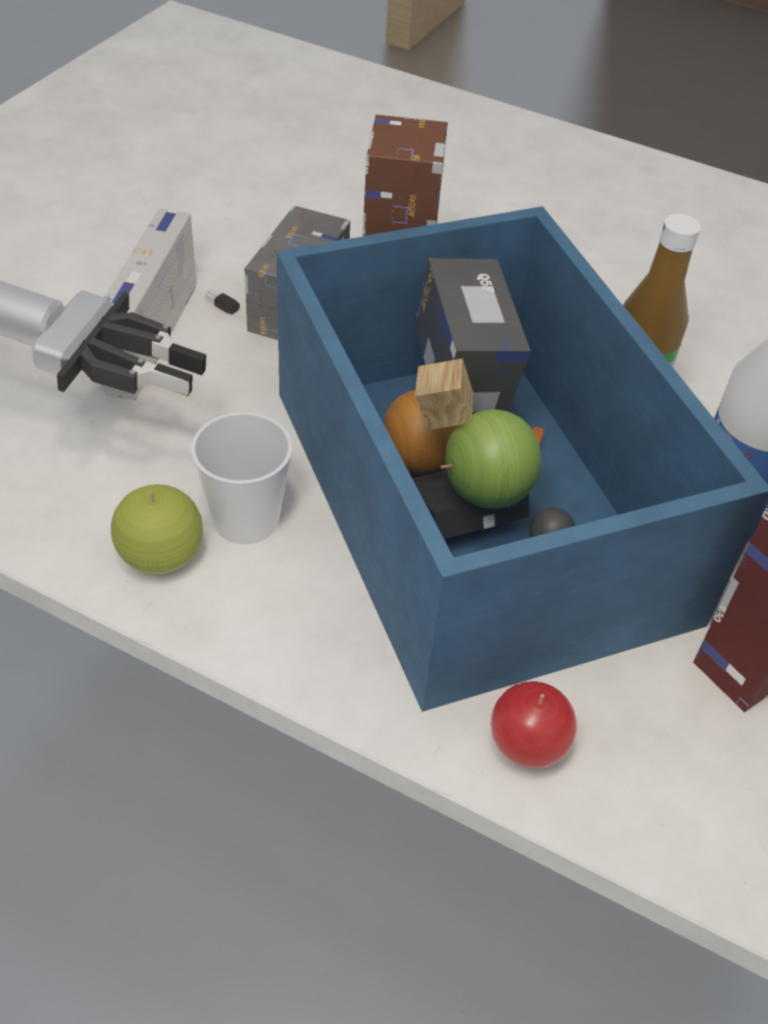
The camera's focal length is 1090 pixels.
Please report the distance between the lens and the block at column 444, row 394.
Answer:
The block at column 444, row 394 appears at a camera distance of 86.3 cm.
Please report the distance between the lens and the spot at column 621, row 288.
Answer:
The spot at column 621, row 288 appears at a camera distance of 123.0 cm.
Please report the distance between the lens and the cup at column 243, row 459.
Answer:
The cup at column 243, row 459 appears at a camera distance of 95.9 cm.
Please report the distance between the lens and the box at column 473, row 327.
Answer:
The box at column 473, row 327 appears at a camera distance of 92.7 cm.
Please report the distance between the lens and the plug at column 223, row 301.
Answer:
The plug at column 223, row 301 appears at a camera distance of 115.4 cm.
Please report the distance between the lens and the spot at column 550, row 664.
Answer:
The spot at column 550, row 664 appears at a camera distance of 86.9 cm.
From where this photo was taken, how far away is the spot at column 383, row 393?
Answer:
The range from the camera to the spot at column 383, row 393 is 108.7 cm.
